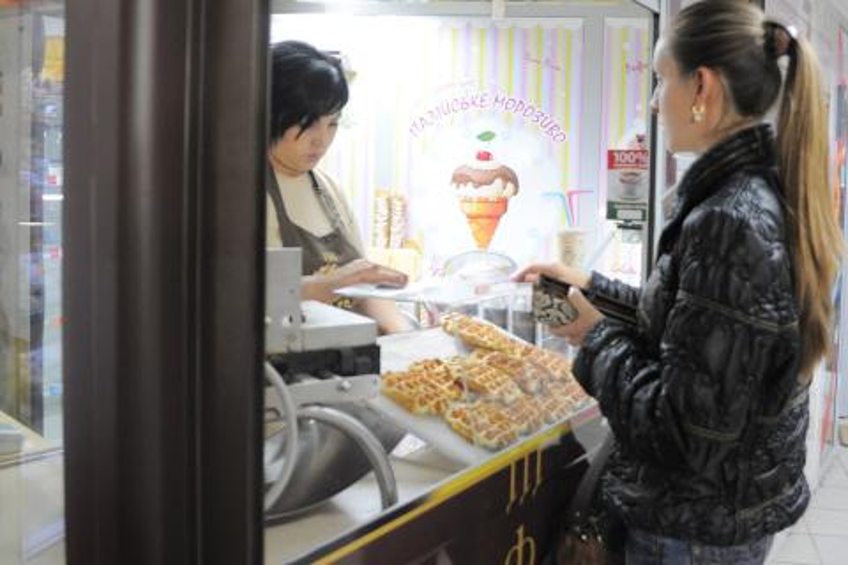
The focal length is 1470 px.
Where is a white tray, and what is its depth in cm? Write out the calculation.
Pixel: (437, 292)
Opposite edges: (336, 292), (529, 290)
Size in pixels = √((529 − 336)² + (292 − 290)²) = 193 px
True size ≈ 33.6 cm
Distance from the camera = focal length × true size ÷ size in pixels = 1470 × 33.6 ÷ 193 = 255.9 cm
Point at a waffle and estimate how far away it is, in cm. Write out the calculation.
Pixel: (516, 369)
Opposite edges: (476, 350), (545, 382)
Size in pixels = √((545 − 476)² + (382 − 350)²) = 76 px
True size ≈ 14.0 cm
Distance from the camera = focal length × true size ÷ size in pixels = 1470 × 14.0 ÷ 76 = 270.8 cm
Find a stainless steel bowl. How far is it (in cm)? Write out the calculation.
Pixel: (329, 461)
Opposite edges: (265, 518), (382, 415)
Size in pixels = √((382 − 265)² + (518 − 415)²) = 156 px
True size ≈ 23.1 cm
Distance from the camera = focal length × true size ÷ size in pixels = 1470 × 23.1 ÷ 156 = 217.7 cm
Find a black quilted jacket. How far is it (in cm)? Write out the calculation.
Pixel: (709, 362)
Opposite edges: (691, 539), (734, 136)
Size in pixels = √((734 − 691)² + (539 − 136)²) = 405 px
True size ≈ 61.1 cm
Distance from the camera = focal length × true size ÷ size in pixels = 1470 × 61.1 ÷ 405 = 221.8 cm
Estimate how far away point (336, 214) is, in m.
2.248
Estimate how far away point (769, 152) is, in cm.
226.4
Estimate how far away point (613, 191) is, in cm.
302.9
